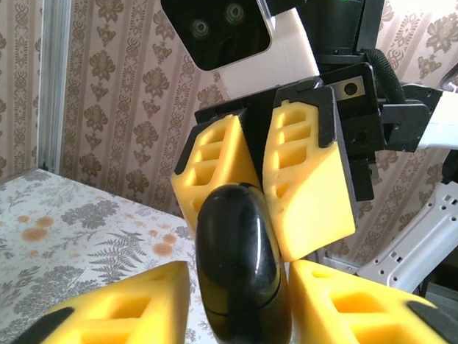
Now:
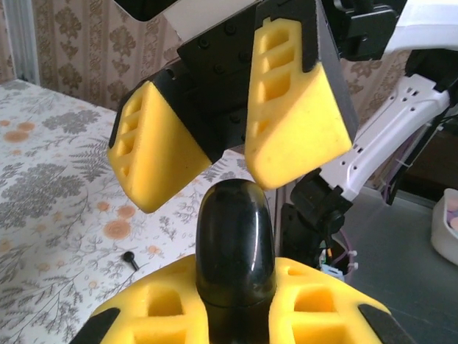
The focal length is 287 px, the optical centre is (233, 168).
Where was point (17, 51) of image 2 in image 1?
[43, 143]
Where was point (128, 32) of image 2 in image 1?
[152, 126]
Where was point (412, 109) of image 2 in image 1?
[454, 219]
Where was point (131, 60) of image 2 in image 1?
[153, 151]
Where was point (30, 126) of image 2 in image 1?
[49, 221]
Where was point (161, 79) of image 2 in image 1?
moved
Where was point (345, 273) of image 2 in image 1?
out of view
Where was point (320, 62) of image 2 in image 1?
moved
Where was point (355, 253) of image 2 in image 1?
out of view
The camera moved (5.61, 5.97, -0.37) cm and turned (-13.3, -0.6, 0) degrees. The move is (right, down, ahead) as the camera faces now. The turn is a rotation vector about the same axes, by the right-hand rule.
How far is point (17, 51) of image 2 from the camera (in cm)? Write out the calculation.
Same point in image 1: (43, 143)
Lens distortion: small
Corrected for the turn = (43, 143) rotated by (13.3, 0.6, 0) degrees = (38, 74)
Shift in y = 74 − 51 = 23 px
Pixels from centre = 74 − 168 = -94 px
Depth = (focal length × move down − pixels from centre × move ahead) / shift = (287 × 5.97 − (-94) × (-0.37)) / 23 = (1713.39 − 34.78) / 23 = 1678.61 / 23 = 73.0 cm
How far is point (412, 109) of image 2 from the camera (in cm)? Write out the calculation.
Same point in image 1: (454, 219)
Lens distortion: small
Corrected for the turn = (454, 219) rotated by (13.3, 0.6, 0) degrees = (456, 152)
Shift in x = 456 − 412 = 44 px
Pixels from centre = 456 − 233 = 223 px
Depth = (focal length × move right − pixels from centre × move ahead) / shift = (287 × 5.61 − 223 × (-0.37)) / 44 = (1610.07 − (-82.51)) / 44 = 1692.58 / 44 = 38.5 cm
